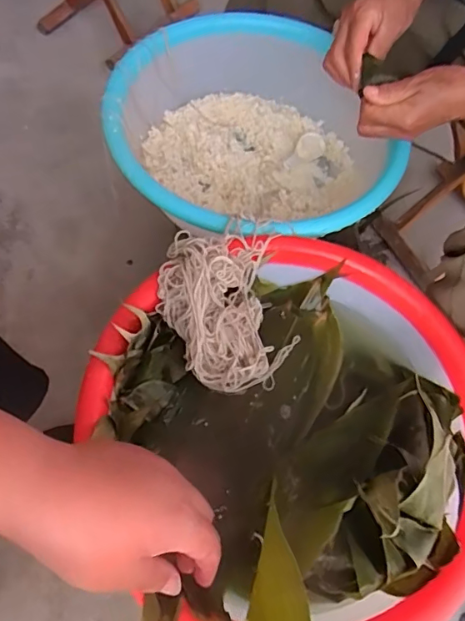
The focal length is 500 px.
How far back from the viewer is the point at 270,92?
72.1cm

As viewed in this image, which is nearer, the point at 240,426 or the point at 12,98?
the point at 240,426

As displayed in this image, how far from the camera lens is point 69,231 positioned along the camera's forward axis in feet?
2.965

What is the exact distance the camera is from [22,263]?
2.871 feet

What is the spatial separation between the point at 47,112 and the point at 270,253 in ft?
2.538

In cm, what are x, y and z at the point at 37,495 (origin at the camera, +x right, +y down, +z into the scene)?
(-9.8, 9.3, 25.0)

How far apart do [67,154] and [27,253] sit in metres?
0.261

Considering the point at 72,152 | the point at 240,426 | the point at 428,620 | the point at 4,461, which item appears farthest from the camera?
the point at 72,152

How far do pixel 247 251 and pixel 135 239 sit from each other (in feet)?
1.533

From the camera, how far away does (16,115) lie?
104.4 centimetres

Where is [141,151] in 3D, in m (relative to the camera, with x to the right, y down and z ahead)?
(-0.117, -0.204, 0.636)

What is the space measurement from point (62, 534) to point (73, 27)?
1273 millimetres

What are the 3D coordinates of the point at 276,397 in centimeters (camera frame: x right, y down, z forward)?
(4.3, 8.6, 48.8)

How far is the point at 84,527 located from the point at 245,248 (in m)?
0.303

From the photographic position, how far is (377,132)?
54.0 centimetres

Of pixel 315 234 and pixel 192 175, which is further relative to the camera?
pixel 192 175

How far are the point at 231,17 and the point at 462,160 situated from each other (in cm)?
45.6

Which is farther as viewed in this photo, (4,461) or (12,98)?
(12,98)

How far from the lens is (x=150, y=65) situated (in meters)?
0.650

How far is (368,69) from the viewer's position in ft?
1.712

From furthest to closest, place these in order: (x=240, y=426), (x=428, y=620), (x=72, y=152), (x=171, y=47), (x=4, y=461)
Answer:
(x=72, y=152) > (x=171, y=47) > (x=240, y=426) > (x=428, y=620) > (x=4, y=461)

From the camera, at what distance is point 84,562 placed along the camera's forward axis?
0.257 m

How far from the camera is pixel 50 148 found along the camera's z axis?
3.377 feet
